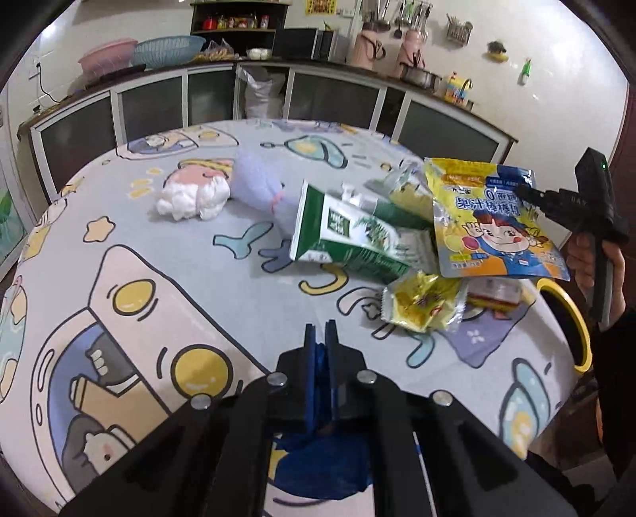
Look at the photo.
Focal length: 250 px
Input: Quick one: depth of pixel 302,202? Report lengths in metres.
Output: 0.22
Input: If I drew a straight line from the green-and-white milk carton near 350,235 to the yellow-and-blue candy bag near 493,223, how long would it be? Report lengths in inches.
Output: 7
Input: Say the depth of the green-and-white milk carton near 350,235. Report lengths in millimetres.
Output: 223
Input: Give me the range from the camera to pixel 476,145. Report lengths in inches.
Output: 39
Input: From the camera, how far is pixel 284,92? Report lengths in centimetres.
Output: 130
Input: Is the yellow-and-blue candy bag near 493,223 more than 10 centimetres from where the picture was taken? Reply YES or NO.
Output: YES.
